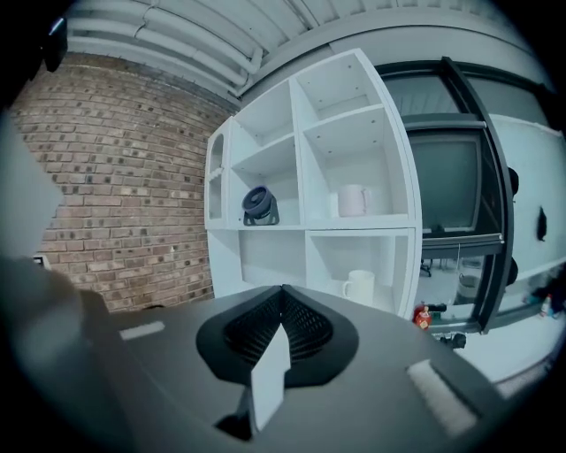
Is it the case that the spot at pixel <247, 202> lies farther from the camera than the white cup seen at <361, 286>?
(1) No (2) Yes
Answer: 2
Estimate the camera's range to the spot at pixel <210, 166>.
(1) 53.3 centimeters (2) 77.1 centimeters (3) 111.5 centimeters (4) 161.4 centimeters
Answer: 2
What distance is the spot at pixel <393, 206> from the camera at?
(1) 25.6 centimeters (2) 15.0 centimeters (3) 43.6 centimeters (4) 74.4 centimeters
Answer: 3
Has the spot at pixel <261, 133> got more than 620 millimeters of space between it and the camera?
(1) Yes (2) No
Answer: 1
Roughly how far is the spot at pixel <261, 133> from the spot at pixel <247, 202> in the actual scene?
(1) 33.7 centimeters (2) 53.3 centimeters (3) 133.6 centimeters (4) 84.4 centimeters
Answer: 2
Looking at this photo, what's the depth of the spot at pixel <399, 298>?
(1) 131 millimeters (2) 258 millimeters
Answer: 2
